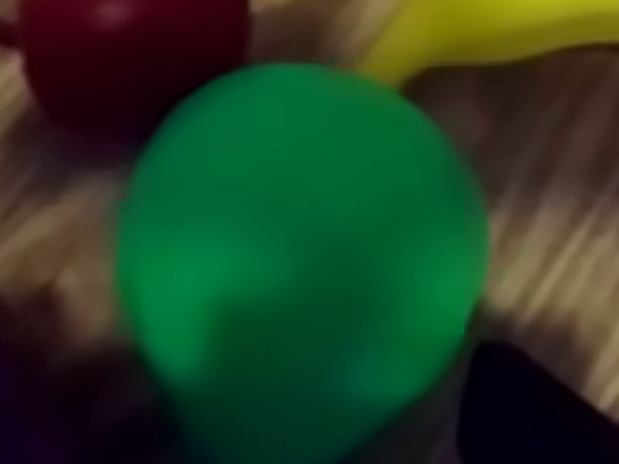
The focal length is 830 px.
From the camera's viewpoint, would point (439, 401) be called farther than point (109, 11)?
Yes

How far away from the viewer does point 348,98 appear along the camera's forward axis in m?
0.129

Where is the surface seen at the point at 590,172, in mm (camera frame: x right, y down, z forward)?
(61, -12, 172)

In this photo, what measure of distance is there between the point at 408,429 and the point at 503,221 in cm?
4.8

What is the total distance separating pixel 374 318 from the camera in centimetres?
12.4

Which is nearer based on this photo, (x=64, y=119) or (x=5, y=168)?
(x=64, y=119)

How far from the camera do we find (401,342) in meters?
0.127

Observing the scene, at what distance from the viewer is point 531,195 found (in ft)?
0.568

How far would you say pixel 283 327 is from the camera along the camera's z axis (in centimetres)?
12.4

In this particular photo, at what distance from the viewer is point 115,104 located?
150mm

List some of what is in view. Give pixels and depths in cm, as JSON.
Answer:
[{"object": "pear", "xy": [299, 270], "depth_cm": 12.2}]

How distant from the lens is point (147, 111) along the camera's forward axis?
15.2 centimetres

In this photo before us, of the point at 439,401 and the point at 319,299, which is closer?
the point at 319,299

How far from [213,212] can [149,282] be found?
18 mm

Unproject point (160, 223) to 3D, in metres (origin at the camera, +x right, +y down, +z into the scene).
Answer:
(-0.023, -0.001, 0.129)

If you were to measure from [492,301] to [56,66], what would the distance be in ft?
0.329

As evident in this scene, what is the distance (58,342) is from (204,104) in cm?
7.5

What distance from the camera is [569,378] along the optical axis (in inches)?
6.57
